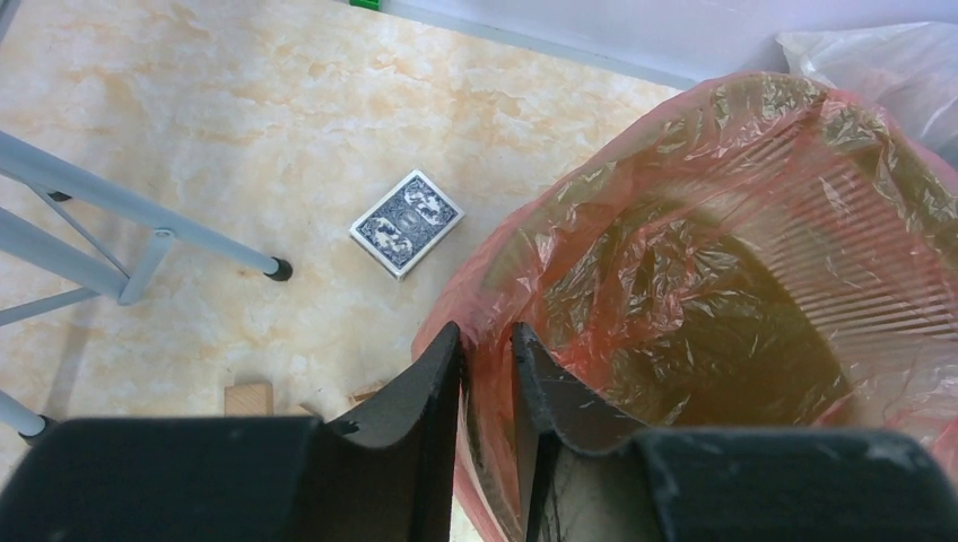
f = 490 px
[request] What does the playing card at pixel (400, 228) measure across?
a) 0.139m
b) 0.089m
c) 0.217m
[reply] b)
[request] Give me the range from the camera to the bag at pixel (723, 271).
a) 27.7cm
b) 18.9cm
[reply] a)
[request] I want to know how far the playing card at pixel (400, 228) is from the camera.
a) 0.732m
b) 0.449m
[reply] b)
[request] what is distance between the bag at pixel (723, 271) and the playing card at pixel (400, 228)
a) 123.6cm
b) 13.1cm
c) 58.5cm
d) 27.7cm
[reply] d)
